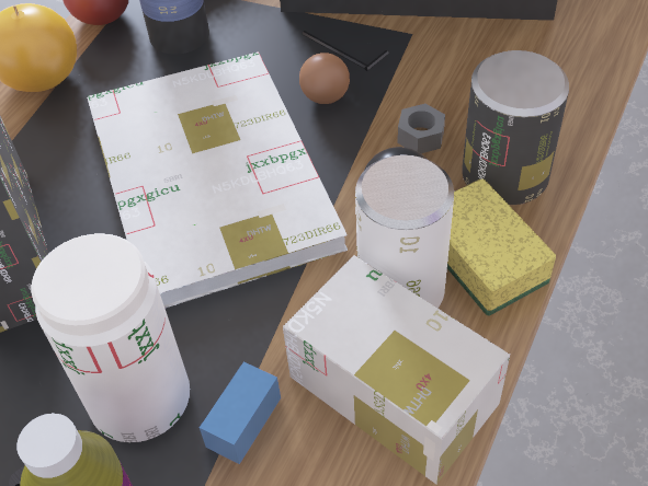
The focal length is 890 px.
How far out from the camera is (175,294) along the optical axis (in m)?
0.68

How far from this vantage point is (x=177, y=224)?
0.71 metres

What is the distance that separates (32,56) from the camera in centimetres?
79.2

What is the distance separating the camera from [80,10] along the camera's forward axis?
86.8 centimetres

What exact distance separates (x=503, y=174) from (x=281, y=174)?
0.18 m

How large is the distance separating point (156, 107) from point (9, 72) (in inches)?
5.31

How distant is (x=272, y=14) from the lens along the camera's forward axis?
90.3 cm

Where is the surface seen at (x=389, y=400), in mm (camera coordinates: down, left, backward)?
(97, -41, -555)

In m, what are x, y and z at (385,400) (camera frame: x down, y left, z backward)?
(0.098, -0.038, -0.556)

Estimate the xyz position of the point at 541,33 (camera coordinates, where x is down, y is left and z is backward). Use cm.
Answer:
(-20.8, -21.5, -86.8)

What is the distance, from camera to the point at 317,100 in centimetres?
79.9

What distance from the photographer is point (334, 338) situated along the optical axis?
584mm

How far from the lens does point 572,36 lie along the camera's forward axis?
0.86 m

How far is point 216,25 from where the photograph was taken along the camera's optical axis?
89.6cm
